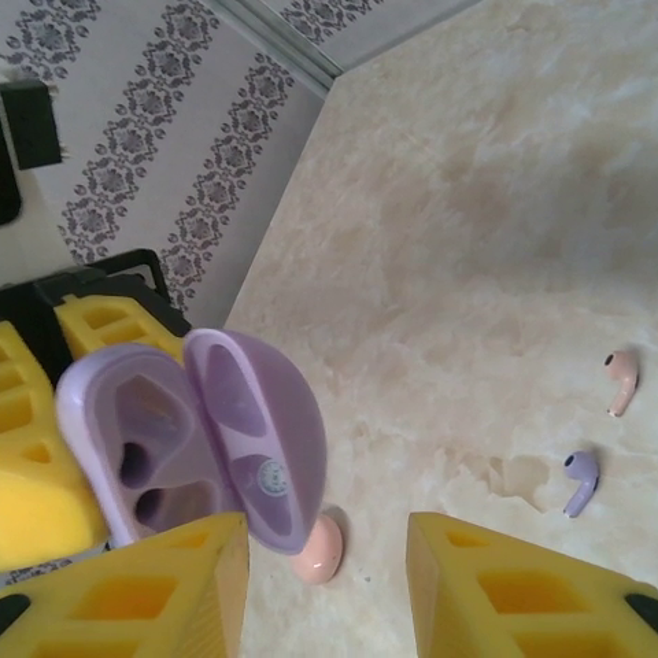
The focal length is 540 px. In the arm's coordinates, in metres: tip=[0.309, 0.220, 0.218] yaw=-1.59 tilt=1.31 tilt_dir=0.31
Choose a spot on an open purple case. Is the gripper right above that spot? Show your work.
Open purple case: at (183, 440)
Where the gripper would land: right of the picture
Error right in the picture: about -0.015 m
Error up in the picture: about 0.018 m
Picture right, in the arm's axes = (cos(yaw), sin(yaw)) = (cos(-1.59), sin(-1.59)) = (-0.019, -1.000)
Picture up, in the arm's axes = (-sin(yaw), cos(yaw)) = (1.000, -0.019)
Move = error right * picture right + error up * picture up = -0.015 * (-0.019, -1.000) + 0.018 * (1.000, -0.019) = (0.018, 0.015) m
New position = tip + move = (0.309, 0.220) + (0.018, 0.015) = (0.327, 0.235) m
Length of the move = sqrt(0.018^2 + 0.015^2) = 0.023 m
Lined up (within 0.02 m)? 0.023 >= 0.02, so no
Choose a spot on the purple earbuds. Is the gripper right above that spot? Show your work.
Purple earbuds: at (580, 483)
Where the gripper would land: right of the picture
Error right in the picture: about -0.043 m
Error up in the picture: about 0.085 m
Picture right, in the arm's axes = (cos(yaw), sin(yaw)) = (cos(-1.59), sin(-1.59)) = (-0.019, -1.000)
Picture up, in the arm's axes = (-sin(yaw), cos(yaw)) = (1.000, -0.019)
Move = error right * picture right + error up * picture up = -0.043 * (-0.019, -1.000) + 0.085 * (1.000, -0.019) = (0.086, 0.041) m
New position = tip + move = (0.309, 0.220) + (0.086, 0.041) = (0.395, 0.261) m
Length of the move = sqrt(0.086^2 + 0.041^2) = 0.095 m
Lined up (within 0.02 m)? 0.095 >= 0.02, so no
